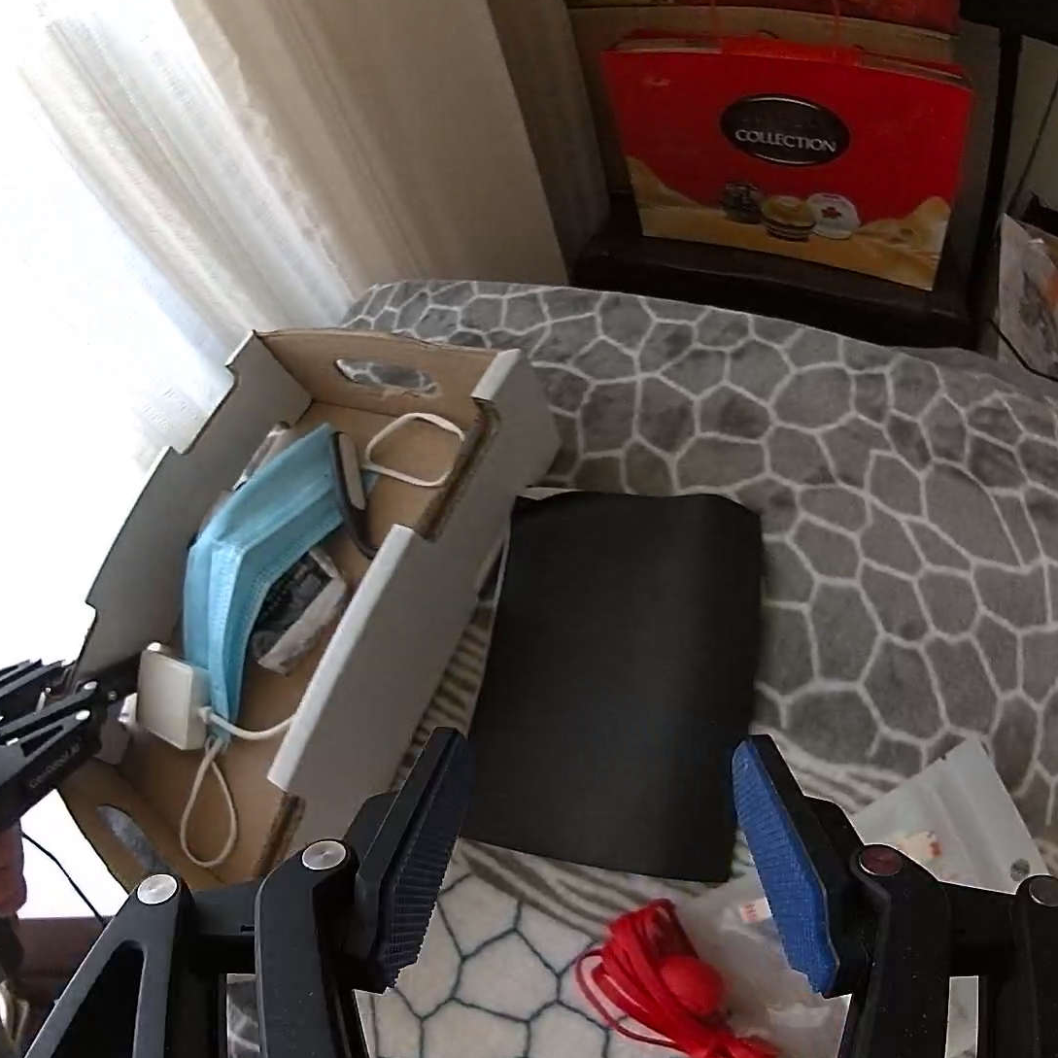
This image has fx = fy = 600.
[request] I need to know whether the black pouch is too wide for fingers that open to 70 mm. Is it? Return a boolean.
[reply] True
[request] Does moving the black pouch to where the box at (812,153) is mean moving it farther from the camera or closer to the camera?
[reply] Farther.
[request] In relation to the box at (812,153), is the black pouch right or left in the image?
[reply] Left.
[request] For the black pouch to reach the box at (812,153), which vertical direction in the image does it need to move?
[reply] Up.
